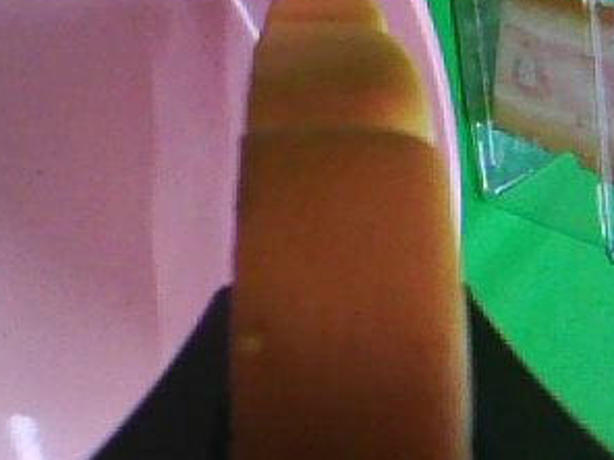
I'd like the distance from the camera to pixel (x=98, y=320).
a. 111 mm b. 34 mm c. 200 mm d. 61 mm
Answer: c.
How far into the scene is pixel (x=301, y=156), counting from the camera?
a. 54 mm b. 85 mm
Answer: b.
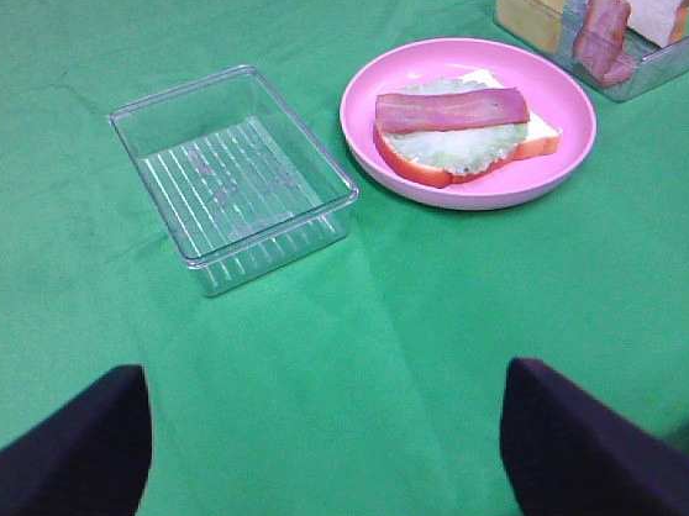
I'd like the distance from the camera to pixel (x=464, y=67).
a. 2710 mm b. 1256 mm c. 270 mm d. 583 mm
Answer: d.
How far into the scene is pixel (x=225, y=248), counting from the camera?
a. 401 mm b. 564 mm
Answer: a.
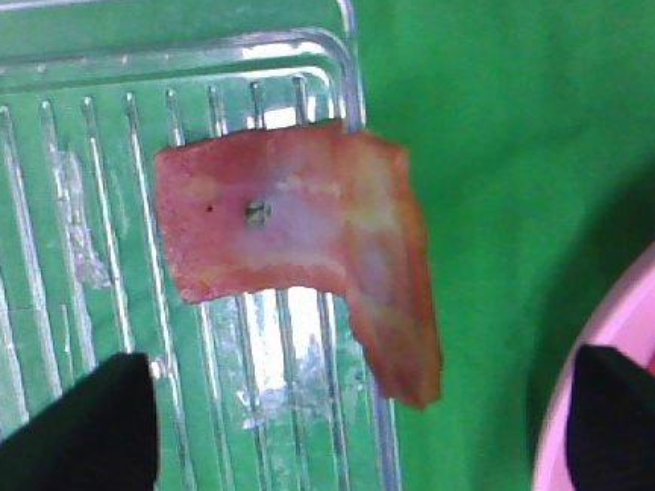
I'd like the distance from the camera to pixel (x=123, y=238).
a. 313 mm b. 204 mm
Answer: b.
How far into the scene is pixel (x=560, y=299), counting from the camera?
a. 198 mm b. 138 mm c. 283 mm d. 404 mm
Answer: a.
